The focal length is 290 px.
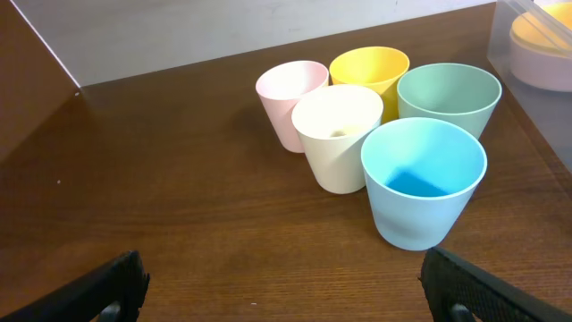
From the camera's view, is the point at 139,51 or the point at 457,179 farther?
the point at 139,51

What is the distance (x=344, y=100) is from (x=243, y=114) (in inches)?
7.57

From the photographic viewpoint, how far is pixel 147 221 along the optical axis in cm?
31.9

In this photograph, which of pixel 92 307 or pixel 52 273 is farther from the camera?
pixel 52 273

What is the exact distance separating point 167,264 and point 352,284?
0.171 m

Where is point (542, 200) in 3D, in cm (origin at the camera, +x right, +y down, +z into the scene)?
(20.9, 3.2, 23.6)

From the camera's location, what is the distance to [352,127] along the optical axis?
0.966 ft

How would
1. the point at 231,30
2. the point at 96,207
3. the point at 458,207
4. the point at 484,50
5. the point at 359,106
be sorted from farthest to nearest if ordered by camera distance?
the point at 231,30 > the point at 484,50 > the point at 96,207 > the point at 359,106 > the point at 458,207

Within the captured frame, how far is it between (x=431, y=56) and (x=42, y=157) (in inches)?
25.12

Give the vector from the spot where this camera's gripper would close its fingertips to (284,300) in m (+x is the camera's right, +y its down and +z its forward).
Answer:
(-0.002, 0.074, 0.131)

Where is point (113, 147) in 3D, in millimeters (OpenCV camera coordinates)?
(-273, -22, 450)

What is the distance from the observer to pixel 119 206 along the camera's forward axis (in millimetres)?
347

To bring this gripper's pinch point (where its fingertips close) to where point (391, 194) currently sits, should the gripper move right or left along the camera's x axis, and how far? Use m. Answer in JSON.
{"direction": "right", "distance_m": 0.065}

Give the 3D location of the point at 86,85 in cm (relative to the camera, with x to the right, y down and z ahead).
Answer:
(-47.2, -17.8, 67.2)

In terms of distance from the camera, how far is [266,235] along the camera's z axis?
272 millimetres

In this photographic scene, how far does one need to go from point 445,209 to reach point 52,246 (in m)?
0.397

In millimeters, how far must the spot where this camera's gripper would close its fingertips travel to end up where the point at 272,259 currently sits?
167

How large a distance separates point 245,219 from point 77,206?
23.6 centimetres

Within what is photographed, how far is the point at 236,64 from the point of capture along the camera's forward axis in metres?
0.566

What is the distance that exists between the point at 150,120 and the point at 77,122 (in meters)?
0.176

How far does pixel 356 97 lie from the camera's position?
0.271 meters

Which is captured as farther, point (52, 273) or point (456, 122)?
point (52, 273)

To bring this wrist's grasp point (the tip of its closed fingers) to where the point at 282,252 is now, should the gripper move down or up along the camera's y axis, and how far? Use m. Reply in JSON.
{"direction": "down", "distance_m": 0.047}

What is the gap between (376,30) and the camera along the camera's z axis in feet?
1.757

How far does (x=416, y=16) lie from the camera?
0.544 metres

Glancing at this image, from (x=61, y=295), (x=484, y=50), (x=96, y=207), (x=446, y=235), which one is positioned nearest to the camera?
(x=61, y=295)

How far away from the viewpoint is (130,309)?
3.40 inches
